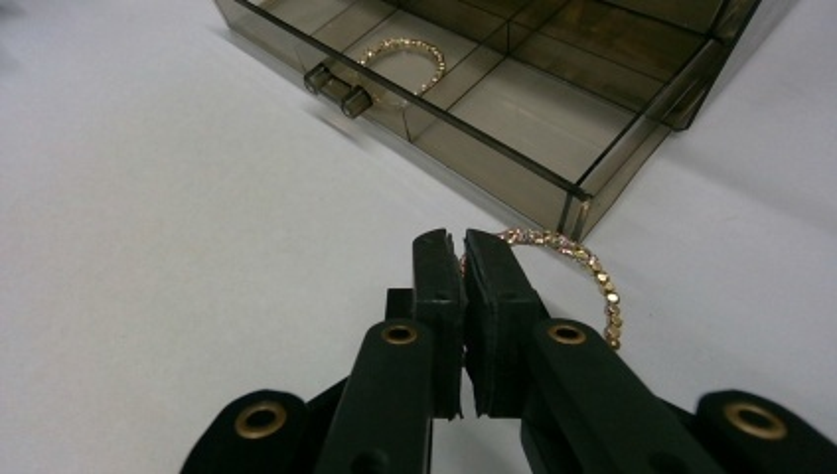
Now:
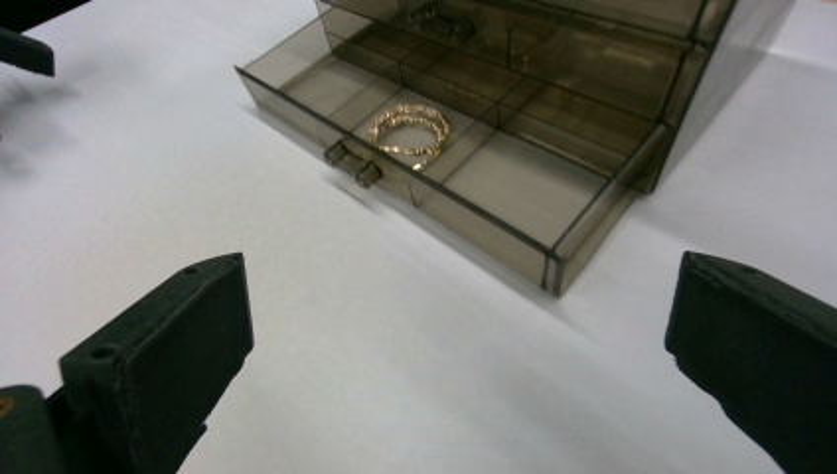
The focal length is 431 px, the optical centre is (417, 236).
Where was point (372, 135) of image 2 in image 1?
[361, 59]
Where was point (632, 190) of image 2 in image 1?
[664, 126]
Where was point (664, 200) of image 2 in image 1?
[700, 139]
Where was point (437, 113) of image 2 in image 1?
[437, 37]
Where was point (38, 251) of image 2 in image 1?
out of view
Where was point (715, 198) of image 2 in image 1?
[761, 137]
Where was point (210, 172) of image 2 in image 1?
[173, 102]
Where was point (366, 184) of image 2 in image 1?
[352, 114]
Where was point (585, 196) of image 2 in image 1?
[610, 130]
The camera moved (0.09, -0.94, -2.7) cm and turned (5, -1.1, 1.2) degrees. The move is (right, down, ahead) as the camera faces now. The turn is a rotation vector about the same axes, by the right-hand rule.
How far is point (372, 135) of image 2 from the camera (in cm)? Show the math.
Match in image 1: (361, 59)
Lens distortion: small
Without the rotation = (361, 59) rotated by (-5, 1.1, -1.2) degrees = (368, 103)
Disparity in y = 103 − 135 = -32 px
Pixels from centre = 103 − 236 = -133 px
Depth = (focal length × move down − pixels from centre × move ahead) ÷ disparity = (431 × (-0.94) − (-133) × (-2.7)) ÷ (-32) = (-405.14 − 359.1) ÷ (-32) = -764.24 ÷ (-32) = 23.9 cm
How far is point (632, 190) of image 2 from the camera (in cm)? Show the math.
Match in image 1: (664, 126)
Lens distortion: small
Without the rotation = (664, 126) rotated by (-5, 1.1, -1.2) degrees = (668, 159)
Disparity in x = 668 − 632 = 36 px
Pixels from centre = 668 − 417 = 251 px
Depth = (focal length × move right − pixels from centre × move ahead) ÷ disparity = (431 × 0.09 − 251 × (-2.7)) ÷ 36 = (38.79 − (-677.7)) ÷ 36 = 716.49 ÷ 36 = 19.9 cm
